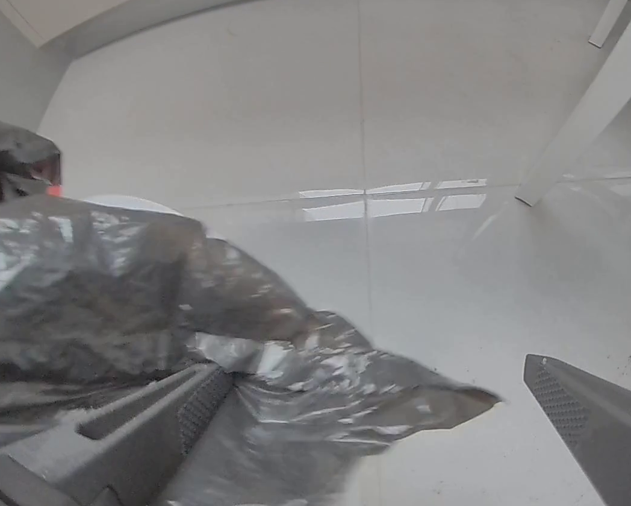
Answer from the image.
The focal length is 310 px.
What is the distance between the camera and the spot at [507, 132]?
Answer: approximately 33.8 centimeters
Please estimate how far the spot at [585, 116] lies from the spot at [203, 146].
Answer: approximately 46.9 centimeters
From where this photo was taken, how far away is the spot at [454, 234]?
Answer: approximately 33.0 centimeters
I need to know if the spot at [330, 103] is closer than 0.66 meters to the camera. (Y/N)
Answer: Y
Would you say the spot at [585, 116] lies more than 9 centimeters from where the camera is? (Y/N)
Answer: Y
